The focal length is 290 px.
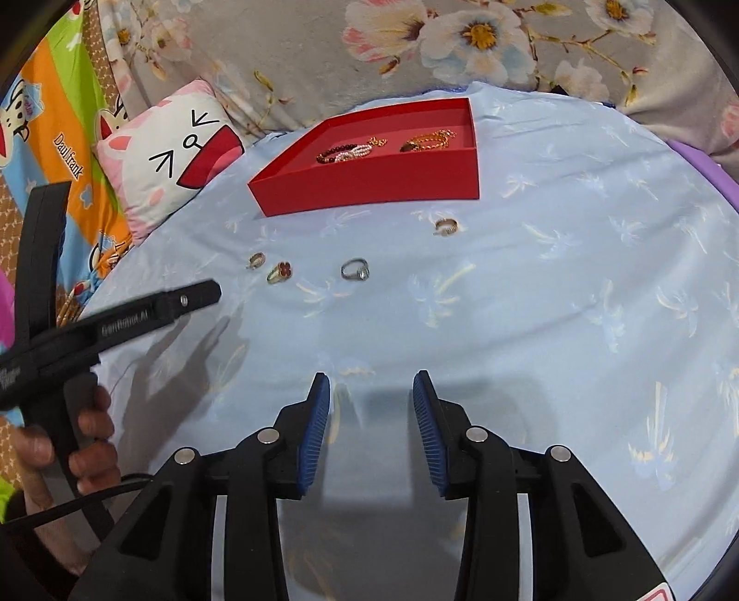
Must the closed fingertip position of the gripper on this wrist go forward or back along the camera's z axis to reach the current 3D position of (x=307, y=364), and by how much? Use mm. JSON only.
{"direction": "forward", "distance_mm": 36}

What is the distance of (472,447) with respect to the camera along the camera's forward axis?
0.072 metres

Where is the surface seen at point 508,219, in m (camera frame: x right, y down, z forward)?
(0.110, -0.073, 0.203)

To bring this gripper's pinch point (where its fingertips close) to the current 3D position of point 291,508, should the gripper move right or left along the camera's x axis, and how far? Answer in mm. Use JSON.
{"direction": "left", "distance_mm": 40}

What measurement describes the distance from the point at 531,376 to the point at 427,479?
0.070 meters

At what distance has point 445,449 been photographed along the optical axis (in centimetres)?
7.4

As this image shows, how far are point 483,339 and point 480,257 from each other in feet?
0.218

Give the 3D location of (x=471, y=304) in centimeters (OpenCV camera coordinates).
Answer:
(5.9, -0.4, 16.2)

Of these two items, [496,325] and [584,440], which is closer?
[584,440]

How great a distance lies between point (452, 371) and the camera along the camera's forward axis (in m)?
0.138

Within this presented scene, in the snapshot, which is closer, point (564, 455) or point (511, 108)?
point (564, 455)

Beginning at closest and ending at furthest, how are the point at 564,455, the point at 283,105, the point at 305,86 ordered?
the point at 564,455 → the point at 305,86 → the point at 283,105

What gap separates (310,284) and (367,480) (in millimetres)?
144

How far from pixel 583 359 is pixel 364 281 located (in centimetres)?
14.7

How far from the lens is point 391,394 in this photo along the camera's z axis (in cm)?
14.0

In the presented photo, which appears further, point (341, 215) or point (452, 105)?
point (452, 105)

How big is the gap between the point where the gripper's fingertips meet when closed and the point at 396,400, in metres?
0.016

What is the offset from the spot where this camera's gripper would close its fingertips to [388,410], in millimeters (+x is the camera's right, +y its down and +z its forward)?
(8, 12, 6)

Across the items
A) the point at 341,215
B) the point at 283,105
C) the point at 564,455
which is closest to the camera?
the point at 564,455

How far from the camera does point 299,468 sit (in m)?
0.069

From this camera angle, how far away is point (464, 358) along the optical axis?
5.54 inches

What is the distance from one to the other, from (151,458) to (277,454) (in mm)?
168

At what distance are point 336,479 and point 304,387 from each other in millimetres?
56

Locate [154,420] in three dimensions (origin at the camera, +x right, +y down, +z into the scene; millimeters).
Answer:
(-172, 86, 166)

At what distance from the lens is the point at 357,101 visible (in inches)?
20.32

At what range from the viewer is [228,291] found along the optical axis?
238 mm

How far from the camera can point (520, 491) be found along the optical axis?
0.208 ft
